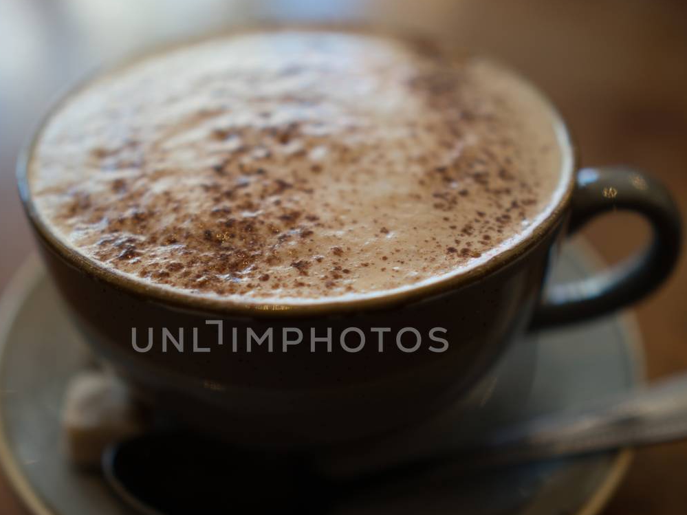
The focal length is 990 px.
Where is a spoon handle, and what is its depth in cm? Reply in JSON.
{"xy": [624, 421], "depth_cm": 22.4}
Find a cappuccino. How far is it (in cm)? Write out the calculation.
Location: (296, 166)
Edge pixels: (28, 174), (565, 157)
Apparent size = √((565 − 28)² + (174 − 157)²) = 537 px
True size ≈ 11.5 cm
Distance from the camera = focal length × true size ÷ apparent size = 990 × 11.5 ÷ 537 = 21.2 cm
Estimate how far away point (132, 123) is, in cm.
22.7
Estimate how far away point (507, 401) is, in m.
0.24
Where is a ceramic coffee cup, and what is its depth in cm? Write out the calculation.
Location: (326, 343)
Edge pixels: (106, 359), (672, 266)
Apparent size = √((672 − 106)² + (359 − 266)²) = 574 px
True size ≈ 11.3 cm
Distance from the camera = focal length × true size ÷ apparent size = 990 × 11.3 ÷ 574 = 19.5 cm
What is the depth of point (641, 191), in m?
0.21
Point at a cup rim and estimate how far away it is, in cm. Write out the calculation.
Location: (293, 305)
Edge pixels: (20, 200), (562, 217)
Apparent size = √((562 − 20)² + (217 − 200)²) = 542 px
True size ≈ 10.0 cm
Distance from the camera = focal length × true size ÷ apparent size = 990 × 10.0 ÷ 542 = 18.3 cm
